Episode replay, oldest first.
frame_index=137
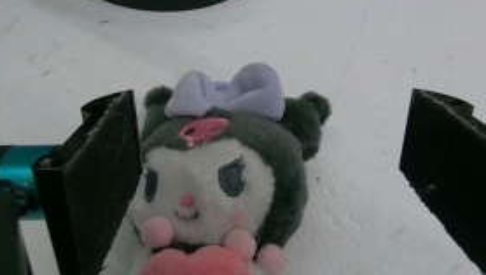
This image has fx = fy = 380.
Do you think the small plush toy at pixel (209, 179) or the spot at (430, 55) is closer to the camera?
the small plush toy at pixel (209, 179)
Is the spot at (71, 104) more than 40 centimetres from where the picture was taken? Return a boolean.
false
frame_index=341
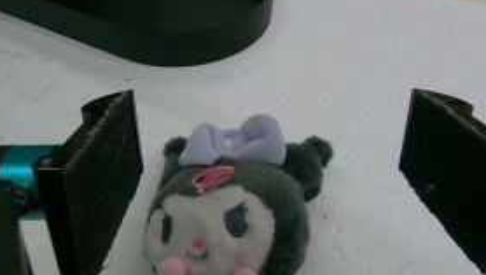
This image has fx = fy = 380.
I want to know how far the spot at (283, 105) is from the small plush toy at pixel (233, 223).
12.6 centimetres
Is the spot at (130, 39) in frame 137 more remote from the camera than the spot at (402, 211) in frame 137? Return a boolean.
true
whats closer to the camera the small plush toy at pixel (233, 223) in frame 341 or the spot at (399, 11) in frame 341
the small plush toy at pixel (233, 223) in frame 341
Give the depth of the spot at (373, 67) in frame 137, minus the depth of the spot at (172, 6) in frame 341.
-8.4 centimetres
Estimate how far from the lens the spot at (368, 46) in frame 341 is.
29.2 centimetres
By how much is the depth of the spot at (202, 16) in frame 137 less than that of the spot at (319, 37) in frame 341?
5.3 centimetres
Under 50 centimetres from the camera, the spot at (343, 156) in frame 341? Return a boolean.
true
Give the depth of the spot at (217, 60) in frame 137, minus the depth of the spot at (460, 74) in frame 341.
-5.1 centimetres
